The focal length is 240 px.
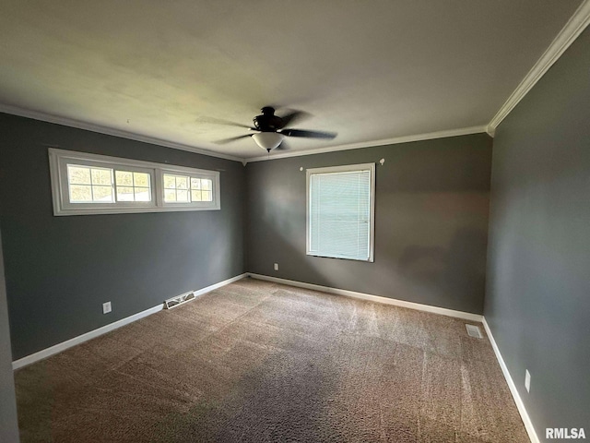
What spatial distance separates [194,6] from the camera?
1082mm

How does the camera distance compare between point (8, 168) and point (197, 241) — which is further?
point (197, 241)

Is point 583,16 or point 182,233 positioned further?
point 182,233

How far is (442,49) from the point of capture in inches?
55.3

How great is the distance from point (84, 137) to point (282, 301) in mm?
3263

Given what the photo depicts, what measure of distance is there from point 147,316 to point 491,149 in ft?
16.0

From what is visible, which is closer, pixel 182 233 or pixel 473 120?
pixel 473 120

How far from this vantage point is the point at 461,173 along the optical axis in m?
3.06

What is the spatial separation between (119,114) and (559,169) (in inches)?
139

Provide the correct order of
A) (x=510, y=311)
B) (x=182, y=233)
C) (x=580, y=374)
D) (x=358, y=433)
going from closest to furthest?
(x=580, y=374), (x=358, y=433), (x=510, y=311), (x=182, y=233)

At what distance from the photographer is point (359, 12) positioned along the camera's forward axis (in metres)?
1.12

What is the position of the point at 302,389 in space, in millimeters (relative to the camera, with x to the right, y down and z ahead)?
(65, 1387, 2002)

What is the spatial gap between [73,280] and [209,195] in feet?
7.11

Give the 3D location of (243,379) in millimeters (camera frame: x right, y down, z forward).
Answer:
(-447, 1381, 2109)

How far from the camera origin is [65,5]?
1074mm

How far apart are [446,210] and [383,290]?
1446mm

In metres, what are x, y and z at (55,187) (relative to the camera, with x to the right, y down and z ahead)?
(-2.46, -0.35, 2.49)

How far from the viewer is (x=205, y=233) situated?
4141mm

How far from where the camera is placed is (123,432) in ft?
5.31

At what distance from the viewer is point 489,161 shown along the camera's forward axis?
291 centimetres

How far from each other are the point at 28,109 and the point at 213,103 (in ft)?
5.80

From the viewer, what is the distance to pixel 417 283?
11.2 feet

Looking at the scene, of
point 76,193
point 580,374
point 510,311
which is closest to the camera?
point 580,374
